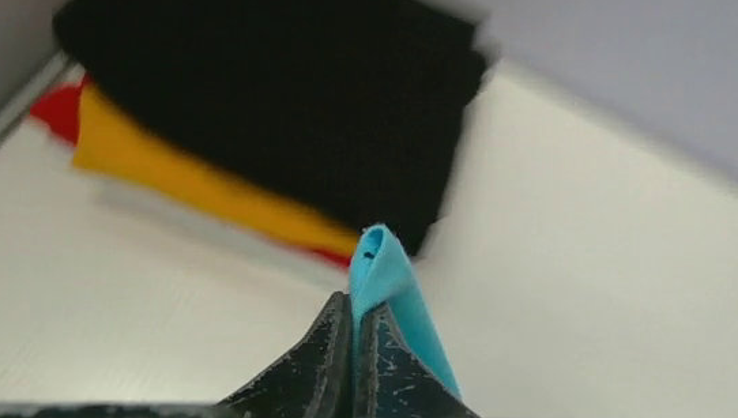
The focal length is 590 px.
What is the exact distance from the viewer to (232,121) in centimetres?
37.9

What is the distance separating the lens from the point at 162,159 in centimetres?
38.2

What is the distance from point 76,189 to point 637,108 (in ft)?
1.635

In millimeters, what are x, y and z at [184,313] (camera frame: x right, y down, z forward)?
(-129, 74, 412)

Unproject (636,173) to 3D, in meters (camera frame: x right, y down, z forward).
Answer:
(0.262, -0.034, 0.567)

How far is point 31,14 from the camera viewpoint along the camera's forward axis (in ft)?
1.570

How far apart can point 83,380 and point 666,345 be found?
17.75 inches

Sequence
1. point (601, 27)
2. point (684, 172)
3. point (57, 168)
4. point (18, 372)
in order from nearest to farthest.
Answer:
1. point (18, 372)
2. point (57, 168)
3. point (601, 27)
4. point (684, 172)

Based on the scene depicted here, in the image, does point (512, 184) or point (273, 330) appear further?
point (512, 184)

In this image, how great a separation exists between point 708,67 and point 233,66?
1.311 feet

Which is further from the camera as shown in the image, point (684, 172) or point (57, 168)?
point (684, 172)

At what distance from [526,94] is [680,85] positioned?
5.44 inches

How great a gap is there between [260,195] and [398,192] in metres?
0.090

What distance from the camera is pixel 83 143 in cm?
37.7

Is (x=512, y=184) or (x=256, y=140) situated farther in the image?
(x=512, y=184)

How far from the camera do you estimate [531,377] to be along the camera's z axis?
445 mm

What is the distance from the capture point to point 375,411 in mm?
77

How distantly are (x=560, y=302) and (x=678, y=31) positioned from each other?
249 millimetres

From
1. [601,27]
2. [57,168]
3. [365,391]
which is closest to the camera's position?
[365,391]

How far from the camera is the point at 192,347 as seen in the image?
40.3cm

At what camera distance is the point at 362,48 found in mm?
428

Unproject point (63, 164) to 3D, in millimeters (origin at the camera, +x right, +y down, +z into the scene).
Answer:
(-227, -33, 444)

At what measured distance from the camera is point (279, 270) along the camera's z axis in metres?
0.443
